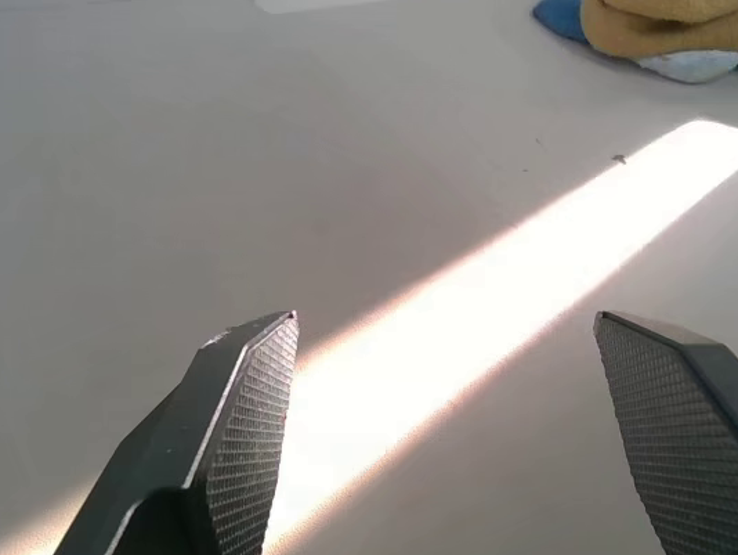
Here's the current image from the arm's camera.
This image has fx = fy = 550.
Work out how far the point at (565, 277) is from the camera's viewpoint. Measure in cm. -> ~18.2cm.
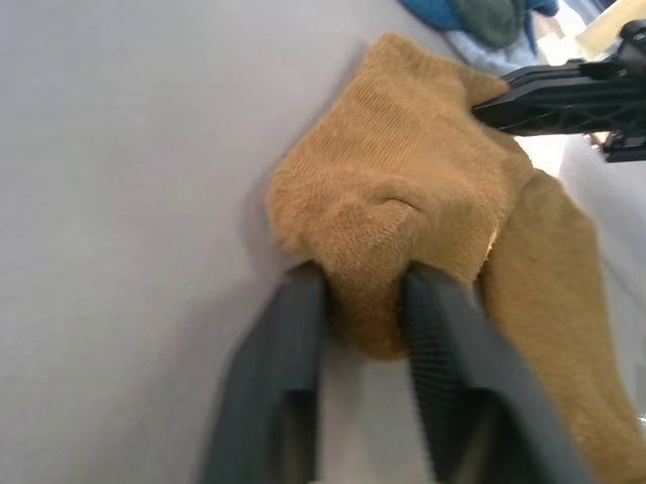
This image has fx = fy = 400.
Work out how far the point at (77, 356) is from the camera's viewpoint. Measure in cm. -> ~7.1cm.
